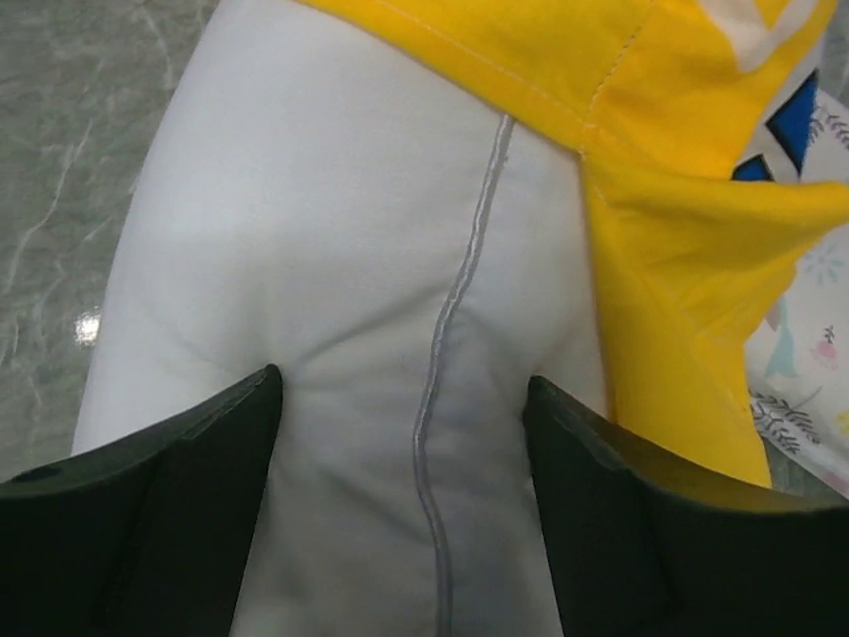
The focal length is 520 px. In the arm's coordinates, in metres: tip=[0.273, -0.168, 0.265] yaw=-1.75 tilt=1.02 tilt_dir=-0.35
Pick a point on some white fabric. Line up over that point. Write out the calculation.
White fabric: at (299, 238)
Spot straight below the gripper: (401, 383)
Gap right in the image ≈ -0.030 m
Gap up in the image ≈ 0.036 m
Image right, in the arm's axes = (cos(yaw), sin(yaw)) = (cos(-1.75), sin(-1.75)) = (-0.178, -0.984)
Image up, in the arm's axes = (-sin(yaw), cos(yaw)) = (0.984, -0.178)
Move = gap right × image right + gap up × image up = -0.030 × (-0.178, -0.984) + 0.036 × (0.984, -0.178) = (0.041, 0.023) m
Target = tip + move = (0.273, -0.168) + (0.041, 0.023) = (0.314, -0.145) m
Length of the move = √(0.041² + 0.023²) = 0.047 m
Already lined up (within 0.02 m)? 0.047 ≥ 0.02, so no
